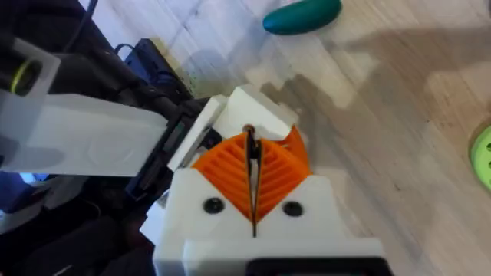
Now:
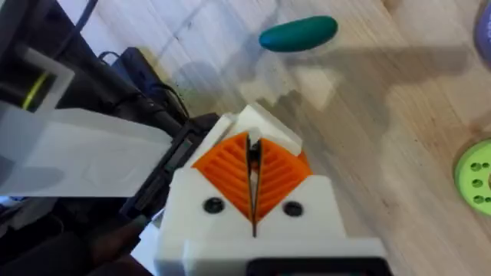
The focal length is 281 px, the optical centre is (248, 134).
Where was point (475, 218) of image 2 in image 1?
out of view
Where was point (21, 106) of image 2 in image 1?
[10, 91]
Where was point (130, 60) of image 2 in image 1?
[143, 50]
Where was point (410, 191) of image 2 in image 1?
[422, 174]
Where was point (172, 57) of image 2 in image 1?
[182, 46]
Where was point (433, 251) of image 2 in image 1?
[449, 236]
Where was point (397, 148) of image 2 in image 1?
[408, 129]
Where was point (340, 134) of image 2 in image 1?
[348, 117]
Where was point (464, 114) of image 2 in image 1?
[480, 91]
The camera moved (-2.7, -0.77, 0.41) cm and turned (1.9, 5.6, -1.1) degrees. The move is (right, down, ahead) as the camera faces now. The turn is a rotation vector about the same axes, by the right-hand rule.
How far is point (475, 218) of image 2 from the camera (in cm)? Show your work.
Same point in image 1: out of view, so can't triangulate
Depth ≈ 32.8 cm
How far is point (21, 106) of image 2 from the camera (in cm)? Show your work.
Same point in image 1: (10, 91)
Lens distortion: small
Without the rotation = (10, 91) rotated by (-1.9, -5.6, 1.1) degrees = (-39, 92)
Shift in x = -39 − 21 = -60 px
Pixels from centre = -39 − 248 = -287 px
Depth = (focal length × move right − pixels from centre × move ahead) / shift = (281 × (-2.7) − (-287) × 0.41) / (-60) = (-758.7 − (-117.67)) / (-60) = -641.03 / (-60) = 10.7 cm
